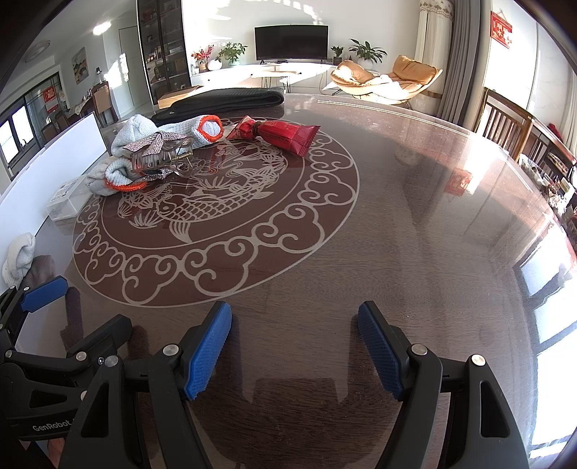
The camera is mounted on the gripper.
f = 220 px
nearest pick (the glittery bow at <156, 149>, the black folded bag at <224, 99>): The glittery bow.
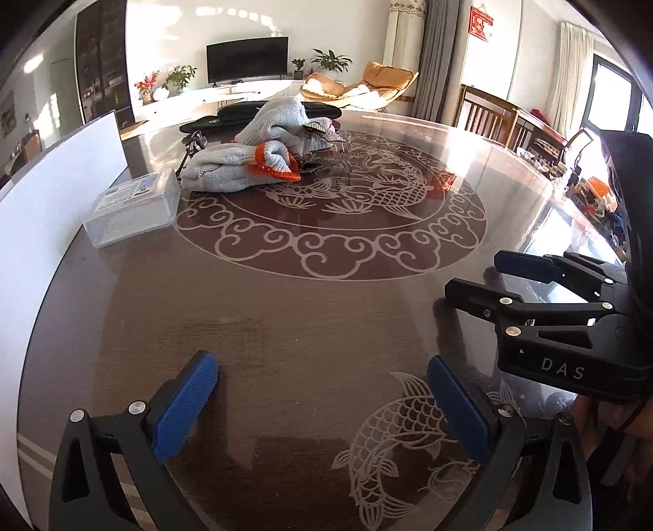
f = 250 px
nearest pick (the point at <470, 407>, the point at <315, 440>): The point at <470, 407>.
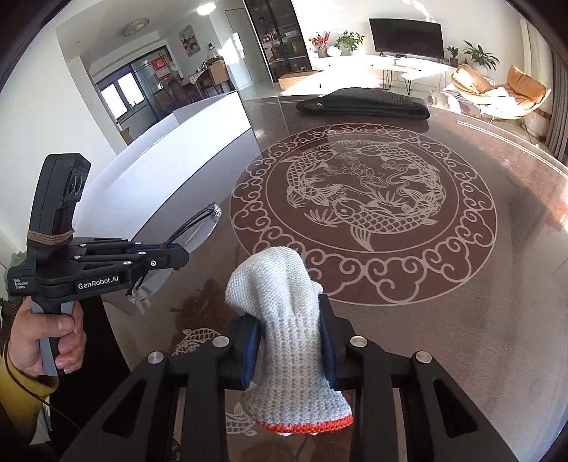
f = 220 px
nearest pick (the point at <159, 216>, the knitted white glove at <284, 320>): The knitted white glove at <284, 320>.
